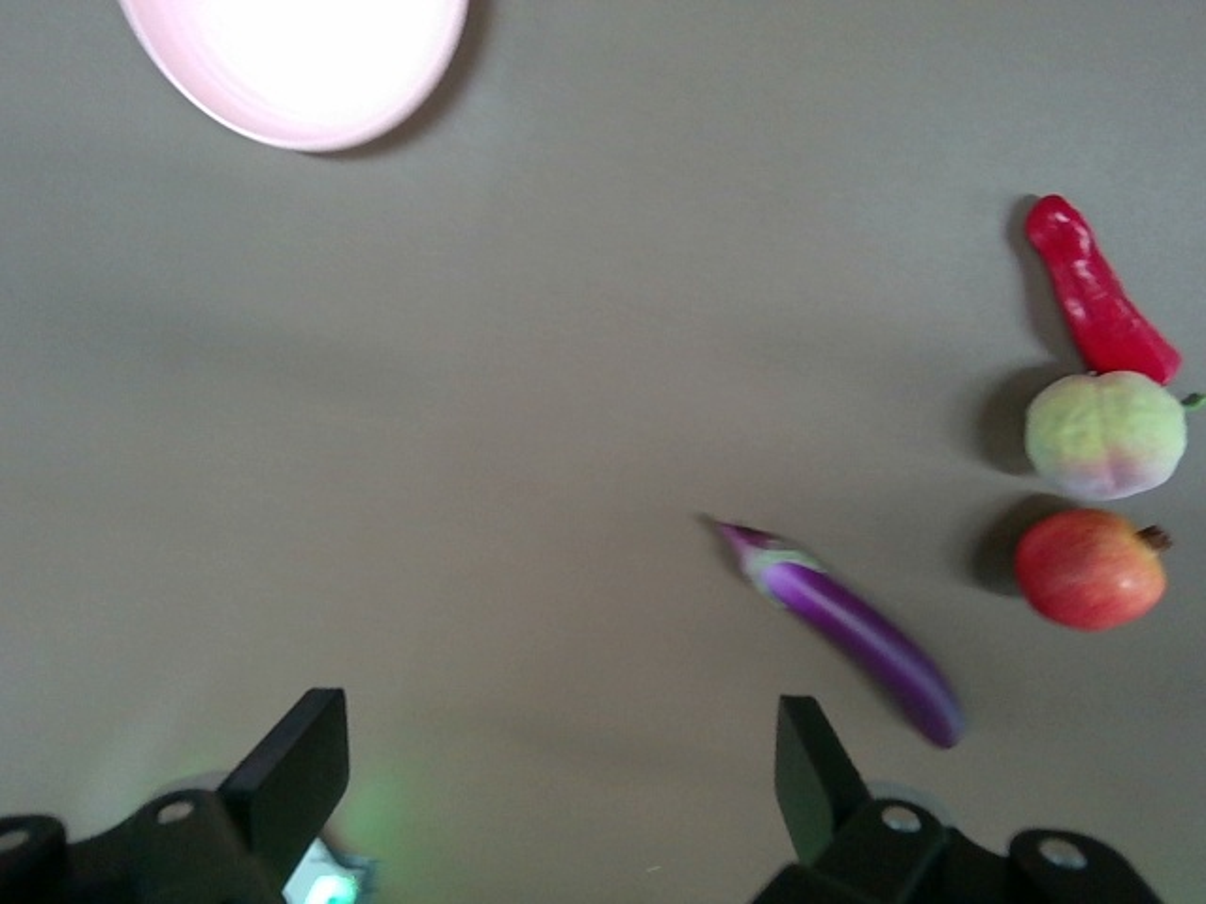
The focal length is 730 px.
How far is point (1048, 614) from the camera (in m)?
0.484
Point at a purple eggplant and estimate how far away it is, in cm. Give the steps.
Position in the image: (850, 631)
Endpoints: (825, 638), (862, 597)
Apparent size = √((862 - 825)² + (638 - 597)²) = 55 px
True size ≈ 3.8 cm
Depth = focal length · true size / apparent size = 730 · 3.8 / 55 = 50.4 cm
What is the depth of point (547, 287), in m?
0.466
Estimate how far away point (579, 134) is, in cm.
43.4
